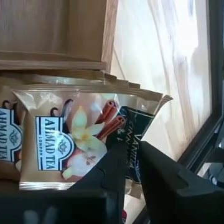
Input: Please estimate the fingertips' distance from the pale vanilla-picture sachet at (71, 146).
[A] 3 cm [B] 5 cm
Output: A
